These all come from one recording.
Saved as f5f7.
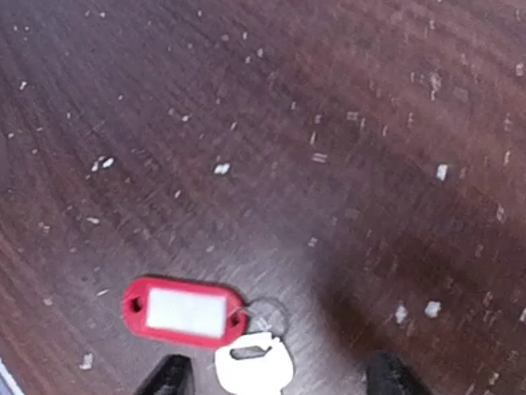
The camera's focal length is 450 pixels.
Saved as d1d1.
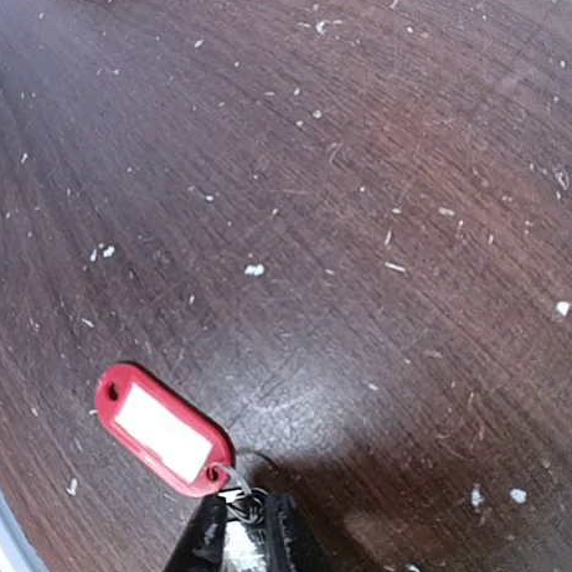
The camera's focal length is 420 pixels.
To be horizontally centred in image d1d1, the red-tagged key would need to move right.
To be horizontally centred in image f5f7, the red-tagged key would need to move right.
